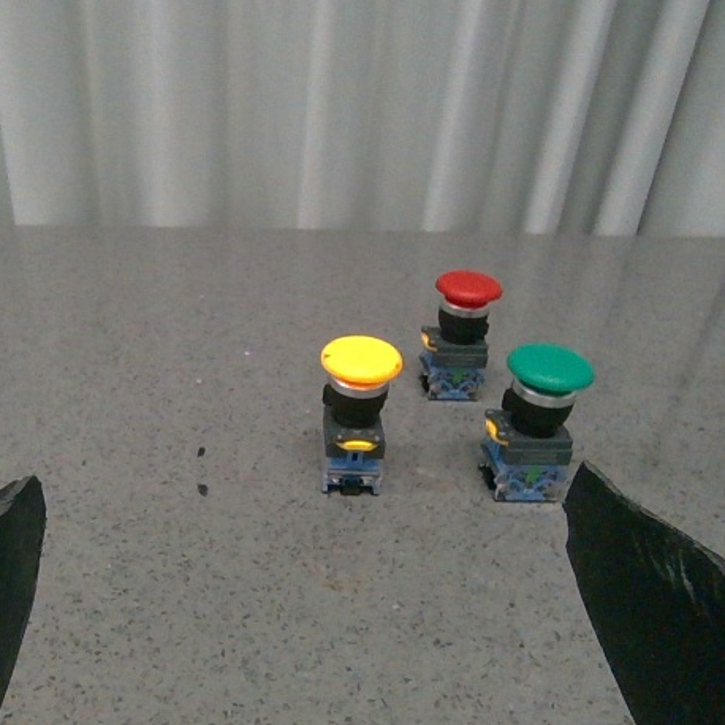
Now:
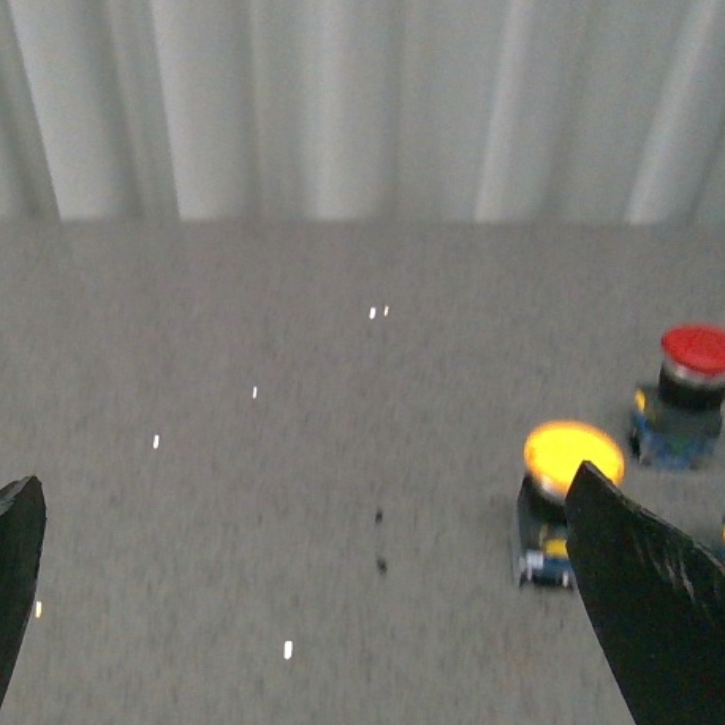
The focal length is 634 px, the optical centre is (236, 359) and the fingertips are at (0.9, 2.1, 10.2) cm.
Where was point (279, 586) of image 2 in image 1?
[101, 513]
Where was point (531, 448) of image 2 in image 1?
[327, 355]
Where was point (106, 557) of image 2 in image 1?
out of view
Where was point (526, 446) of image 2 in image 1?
[324, 354]
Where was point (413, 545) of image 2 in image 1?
[233, 471]
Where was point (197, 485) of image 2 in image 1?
[19, 438]
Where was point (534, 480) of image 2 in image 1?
[332, 384]
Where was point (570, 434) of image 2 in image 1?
[361, 340]
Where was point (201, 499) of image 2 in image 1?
[24, 449]
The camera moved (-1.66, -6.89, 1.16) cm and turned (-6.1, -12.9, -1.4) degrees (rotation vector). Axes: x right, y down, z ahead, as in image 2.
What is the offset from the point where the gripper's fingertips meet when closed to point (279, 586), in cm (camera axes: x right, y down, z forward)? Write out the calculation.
Match in image 1: (101, 513)
Lens distortion: small
Without the rotation = (101, 513) rotated by (6.1, 12.9, 1.4) degrees = (244, 439)
Shift in y = 439 − 586 = -147 px
Pixels from centre = 439 − 359 = 80 px
Depth = (focal length × move down − pixels from centre × move ahead) / shift = (634 × (-6.89) − 80 × 1.16) / (-147) = (-4368.26 − 92.8) / (-147) = -4461.06 / (-147) = 30.3 cm
Right of the camera = (x − centre x) × depth / focal length = (279 − 236) × 30.3 / 634 = 2.1 cm
Down from the camera = (y − centre y) × depth / focal length = (586 − 359) × 30.3 / 634 = 10.8 cm
From the fingertips = (right, down, depth) − fingertips = (2.1, 10.8, 30.3) − (0.9, 2.1, 10.2) = (1.2, 8.7, 20.1) cm
Would closing now pinch that exact spot? no
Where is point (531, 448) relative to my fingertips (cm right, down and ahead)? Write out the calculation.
Match in image 1: (327, 355)
Lens distortion: small
Without the rotation = (327, 355) rotated by (6.1, 12.9, 1.4) degrees = (482, 289)
Shift in y = 289 − 448 = -159 px
Pixels from centre = 289 − 359 = -70 px
Depth = (focal length × move down − pixels from centre × move ahead) / shift = (634 × (-6.89) − (-70) × 1.16) / (-159) = (-4368.26 − (-81.2)) / (-159) = -4287.06 / (-159) = 27.0 cm
Right of the camera = (x − centre x) × depth / focal length = (531 − 236) × 27.0 / 634 = 12.6 cm
Down from the camera = (y − centre y) × depth / focal length = (448 − 359) × 27.0 / 634 = 3.8 cm
From the fingertips = (right, down, depth) − fingertips = (12.6, 3.8, 27.0) − (0.9, 2.1, 10.2) = (11.7, 1.7, 16.8) cm
Would closing now pinch that exact spot? no
